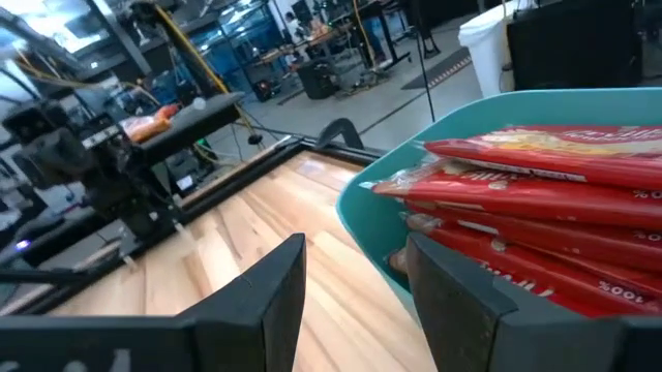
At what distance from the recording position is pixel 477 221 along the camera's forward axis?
20.6 cm

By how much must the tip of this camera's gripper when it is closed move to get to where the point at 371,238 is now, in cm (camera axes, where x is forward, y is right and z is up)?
(15.8, 2.2, -2.1)

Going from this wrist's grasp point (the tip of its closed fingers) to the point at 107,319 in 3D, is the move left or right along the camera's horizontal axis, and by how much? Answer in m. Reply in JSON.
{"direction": "left", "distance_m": 0.034}

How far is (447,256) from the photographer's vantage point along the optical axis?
0.284 ft

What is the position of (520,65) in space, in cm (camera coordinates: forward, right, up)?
(208.6, 118.4, 76.5)

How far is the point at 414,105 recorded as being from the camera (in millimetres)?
3090

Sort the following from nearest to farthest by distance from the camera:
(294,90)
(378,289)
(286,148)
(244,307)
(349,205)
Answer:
(244,307) < (349,205) < (378,289) < (286,148) < (294,90)

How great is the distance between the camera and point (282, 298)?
2.85 inches

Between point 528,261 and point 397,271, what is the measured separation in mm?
90

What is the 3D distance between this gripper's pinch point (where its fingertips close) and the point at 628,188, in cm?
12.4

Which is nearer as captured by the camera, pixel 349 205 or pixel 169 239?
pixel 349 205

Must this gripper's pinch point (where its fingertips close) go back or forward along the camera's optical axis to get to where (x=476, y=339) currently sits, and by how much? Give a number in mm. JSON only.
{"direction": "back", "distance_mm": 41}

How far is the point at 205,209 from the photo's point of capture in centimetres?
70.3

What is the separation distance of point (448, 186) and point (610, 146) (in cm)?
8.0

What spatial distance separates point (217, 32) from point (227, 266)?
473.3 cm

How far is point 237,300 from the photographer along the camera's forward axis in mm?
63

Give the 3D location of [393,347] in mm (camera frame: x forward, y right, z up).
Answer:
(261, 49, -124)

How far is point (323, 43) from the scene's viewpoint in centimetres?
459.3

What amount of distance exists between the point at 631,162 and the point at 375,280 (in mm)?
231

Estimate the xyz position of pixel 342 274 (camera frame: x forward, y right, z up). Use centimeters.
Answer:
(35.9, 1.3, -9.1)

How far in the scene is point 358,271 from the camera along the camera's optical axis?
353mm

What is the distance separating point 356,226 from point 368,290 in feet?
0.322

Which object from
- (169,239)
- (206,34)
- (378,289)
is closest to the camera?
(378,289)

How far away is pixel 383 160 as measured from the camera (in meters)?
0.277

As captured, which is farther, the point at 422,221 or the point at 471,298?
the point at 422,221

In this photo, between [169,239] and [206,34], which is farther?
[206,34]

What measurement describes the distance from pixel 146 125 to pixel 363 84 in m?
3.885
